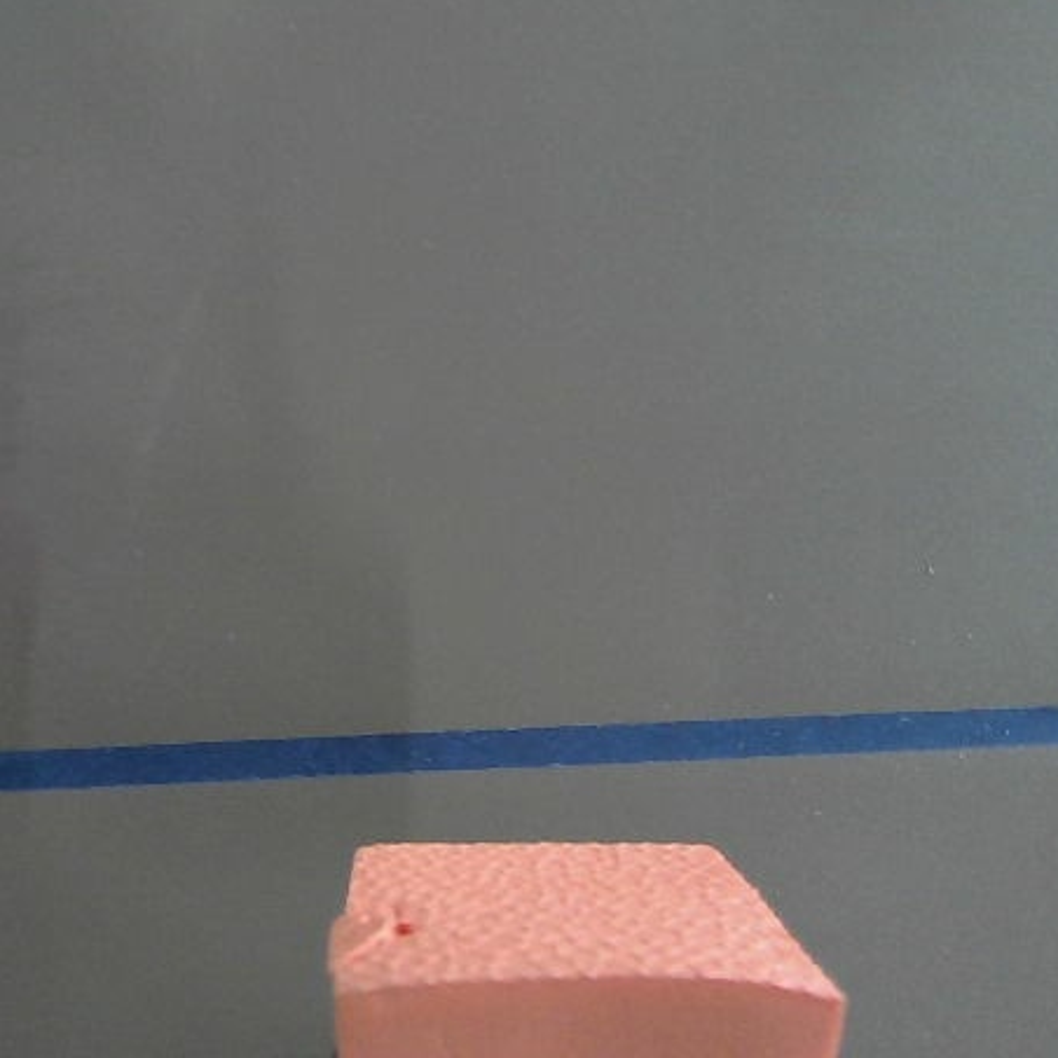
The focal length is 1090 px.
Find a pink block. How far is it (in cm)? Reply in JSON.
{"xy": [471, 951], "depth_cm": 12.2}
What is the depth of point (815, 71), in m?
0.305
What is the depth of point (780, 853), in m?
0.275
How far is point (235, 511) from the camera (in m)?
0.281
